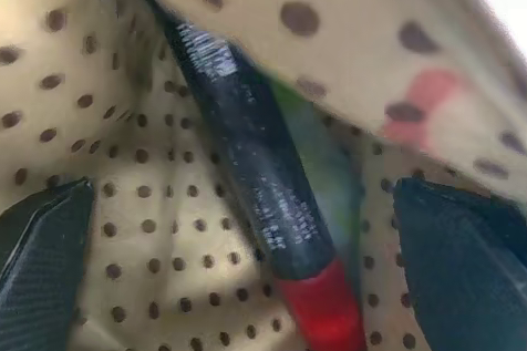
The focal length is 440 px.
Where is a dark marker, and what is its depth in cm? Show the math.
Location: (241, 155)
Opposite edges: (230, 182), (296, 152)
Span in the image = sqrt((296 - 230)^2 + (182 - 152)^2) = 72 px
Real span ≈ 1.9 cm
Distance = focal length * real span / span in the image = 440 * 1.9 / 72 = 11.6 cm
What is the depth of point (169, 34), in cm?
10.1
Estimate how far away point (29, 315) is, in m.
0.066
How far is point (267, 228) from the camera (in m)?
0.110
